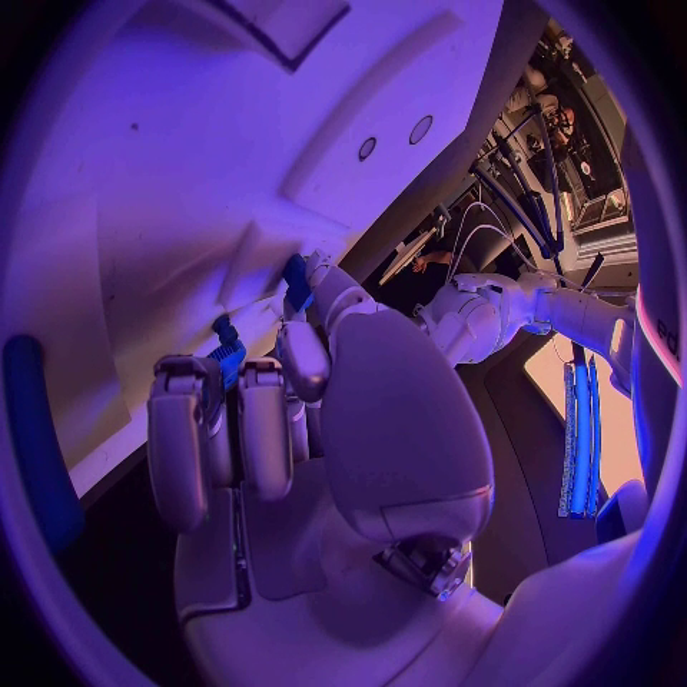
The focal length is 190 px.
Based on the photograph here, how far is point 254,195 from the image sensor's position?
0.068 metres

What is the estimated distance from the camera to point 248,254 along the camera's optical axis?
0.088 m

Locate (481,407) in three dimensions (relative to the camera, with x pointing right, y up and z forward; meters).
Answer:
(1.698, -0.609, 1.867)

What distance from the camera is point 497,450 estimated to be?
4.396ft

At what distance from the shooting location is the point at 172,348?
0.304ft

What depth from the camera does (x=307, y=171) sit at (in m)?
0.074

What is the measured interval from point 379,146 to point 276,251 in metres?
0.079

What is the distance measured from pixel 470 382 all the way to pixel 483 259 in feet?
5.897

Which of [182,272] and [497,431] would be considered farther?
[497,431]

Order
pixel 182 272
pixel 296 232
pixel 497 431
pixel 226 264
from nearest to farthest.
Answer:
1. pixel 182 272
2. pixel 226 264
3. pixel 296 232
4. pixel 497 431

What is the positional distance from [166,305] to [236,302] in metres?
0.045

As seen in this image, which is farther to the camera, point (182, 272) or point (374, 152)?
point (374, 152)

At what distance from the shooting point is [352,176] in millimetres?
99

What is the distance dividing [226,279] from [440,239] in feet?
5.080

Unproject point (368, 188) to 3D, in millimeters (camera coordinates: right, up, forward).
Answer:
(23, 92, 125)

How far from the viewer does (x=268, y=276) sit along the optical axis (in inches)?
4.75

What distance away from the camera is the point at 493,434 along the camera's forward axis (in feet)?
4.908
